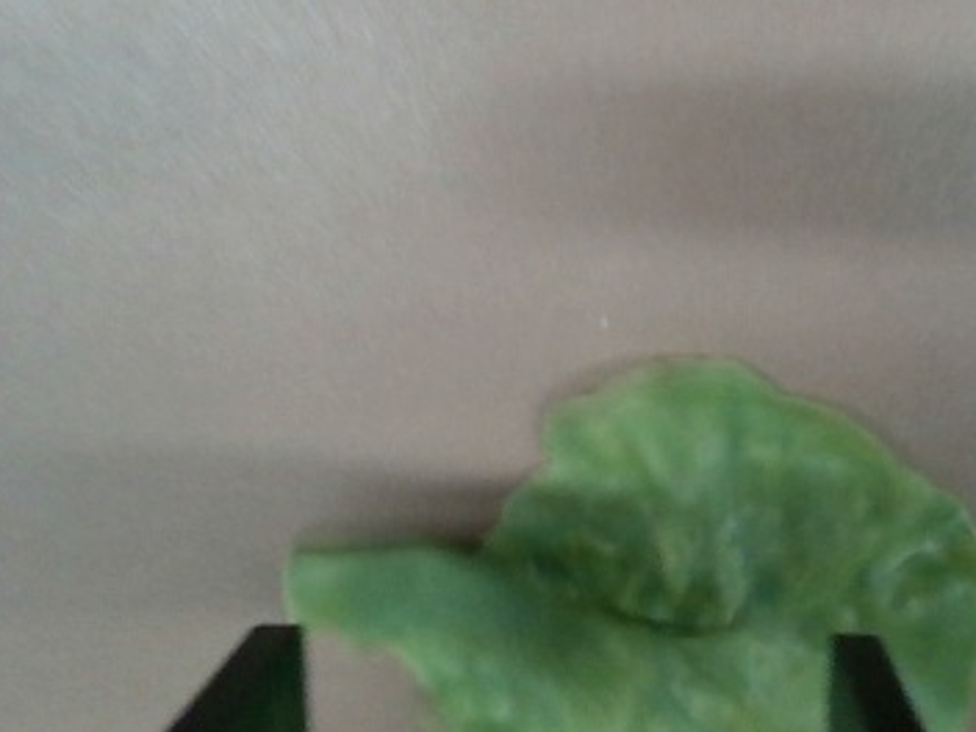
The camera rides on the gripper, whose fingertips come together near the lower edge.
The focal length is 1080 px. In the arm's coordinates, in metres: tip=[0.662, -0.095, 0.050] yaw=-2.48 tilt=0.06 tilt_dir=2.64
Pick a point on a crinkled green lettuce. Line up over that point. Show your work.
Crinkled green lettuce: at (622, 658)
Spot straight below the gripper: (577, 570)
Error right in the picture ≈ 0.009 m
Error up in the picture ≈ -0.018 m
Picture right, in the arm's axes = (cos(yaw), sin(yaw)) = (cos(-2.48), sin(-2.48)) = (-0.789, -0.614)
Picture up, in the arm's axes = (-sin(yaw), cos(yaw)) = (0.614, -0.789)
Move = error right × picture right + error up × picture up = 0.009 × (-0.789, -0.614) + (-0.018) × (0.614, -0.789) = (-0.018, 0.009) m
Goal = tip + move = (0.662, -0.095) + (-0.018, 0.009) = (0.644, -0.086) m
Distance to move = √((-0.018)² + 0.009²) = 0.02012 m
Lined up to begin with (within 0.02 m)? 0.02012 ≥ 0.02, so no
